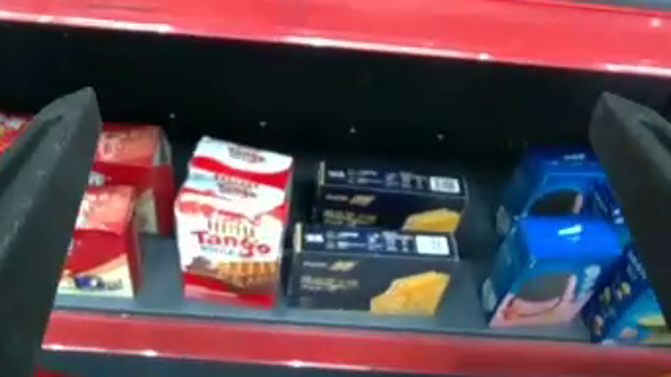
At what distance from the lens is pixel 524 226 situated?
0.665 metres

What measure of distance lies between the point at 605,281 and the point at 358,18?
47.7cm

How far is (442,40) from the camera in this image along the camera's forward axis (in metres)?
0.398

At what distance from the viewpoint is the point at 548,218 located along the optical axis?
0.670 meters

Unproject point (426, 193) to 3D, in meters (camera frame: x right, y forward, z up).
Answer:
(0.104, 0.741, -0.004)

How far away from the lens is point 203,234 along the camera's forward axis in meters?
0.643

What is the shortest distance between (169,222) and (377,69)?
1.026ft

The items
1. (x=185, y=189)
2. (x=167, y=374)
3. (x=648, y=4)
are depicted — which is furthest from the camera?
(x=167, y=374)

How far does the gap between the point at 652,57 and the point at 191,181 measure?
1.387 feet

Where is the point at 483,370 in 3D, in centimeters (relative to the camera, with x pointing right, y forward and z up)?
(17.1, 77.5, -20.9)

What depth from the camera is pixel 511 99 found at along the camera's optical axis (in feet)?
2.728

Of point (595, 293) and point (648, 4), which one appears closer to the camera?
point (648, 4)

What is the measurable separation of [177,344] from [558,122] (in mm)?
560

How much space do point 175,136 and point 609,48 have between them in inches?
22.59

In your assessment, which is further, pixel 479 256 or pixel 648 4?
pixel 479 256

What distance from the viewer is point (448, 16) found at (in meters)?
0.390

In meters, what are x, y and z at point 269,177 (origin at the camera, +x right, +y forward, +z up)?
(-0.069, 0.665, 0.012)

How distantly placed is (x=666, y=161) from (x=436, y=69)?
0.703m

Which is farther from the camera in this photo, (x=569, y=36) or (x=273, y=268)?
(x=273, y=268)

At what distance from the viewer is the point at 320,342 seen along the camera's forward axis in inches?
29.13

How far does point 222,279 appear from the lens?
0.700 m

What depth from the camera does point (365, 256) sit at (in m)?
0.685

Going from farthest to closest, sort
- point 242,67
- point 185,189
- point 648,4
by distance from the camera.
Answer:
point 242,67
point 185,189
point 648,4
